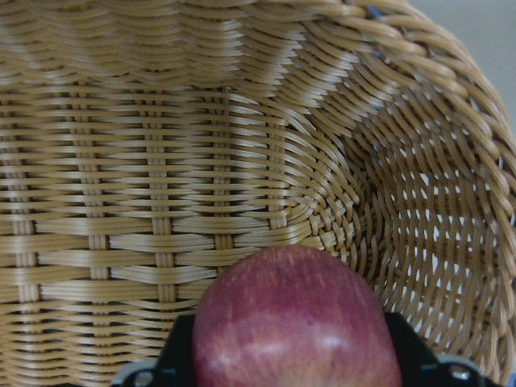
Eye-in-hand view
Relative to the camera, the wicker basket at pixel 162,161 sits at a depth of 182 mm.
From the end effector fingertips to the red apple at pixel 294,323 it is 46 mm.
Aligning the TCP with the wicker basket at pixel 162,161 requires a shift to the left.
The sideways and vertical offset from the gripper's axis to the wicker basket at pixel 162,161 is 59 mm to the left and 70 mm up.
